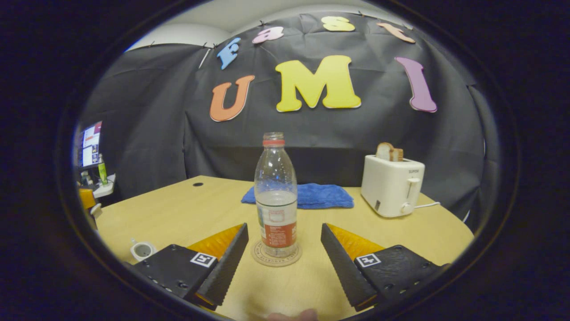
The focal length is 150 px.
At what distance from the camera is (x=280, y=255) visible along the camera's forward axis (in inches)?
7.21

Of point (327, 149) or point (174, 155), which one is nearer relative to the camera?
point (327, 149)

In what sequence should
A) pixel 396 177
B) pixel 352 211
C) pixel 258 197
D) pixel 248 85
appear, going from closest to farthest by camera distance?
pixel 258 197
pixel 396 177
pixel 352 211
pixel 248 85

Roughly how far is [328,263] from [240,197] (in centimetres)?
36.3

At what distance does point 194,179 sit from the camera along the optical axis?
656mm

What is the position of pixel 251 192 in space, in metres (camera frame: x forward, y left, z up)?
(0.454, 0.114, -0.108)

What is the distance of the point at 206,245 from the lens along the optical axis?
3.22 inches

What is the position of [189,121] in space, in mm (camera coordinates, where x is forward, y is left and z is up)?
(756, 644, 321)

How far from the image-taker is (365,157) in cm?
41.5

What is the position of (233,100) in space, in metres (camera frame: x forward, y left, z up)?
(0.612, 0.261, 0.360)

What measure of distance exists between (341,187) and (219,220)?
0.43m

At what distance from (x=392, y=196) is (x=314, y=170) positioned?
300 mm

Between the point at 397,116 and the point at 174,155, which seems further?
the point at 174,155

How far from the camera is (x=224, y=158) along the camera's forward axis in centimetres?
65.8

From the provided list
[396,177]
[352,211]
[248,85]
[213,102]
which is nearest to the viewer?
[396,177]

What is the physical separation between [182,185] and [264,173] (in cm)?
63.1

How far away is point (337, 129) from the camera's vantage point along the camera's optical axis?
17.63 inches

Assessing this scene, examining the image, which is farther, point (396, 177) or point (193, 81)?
point (193, 81)

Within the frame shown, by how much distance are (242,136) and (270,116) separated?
0.523 ft

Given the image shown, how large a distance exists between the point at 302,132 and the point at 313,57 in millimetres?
395

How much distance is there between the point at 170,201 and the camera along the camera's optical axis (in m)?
0.37

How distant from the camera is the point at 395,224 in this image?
236 mm

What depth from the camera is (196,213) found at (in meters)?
0.32
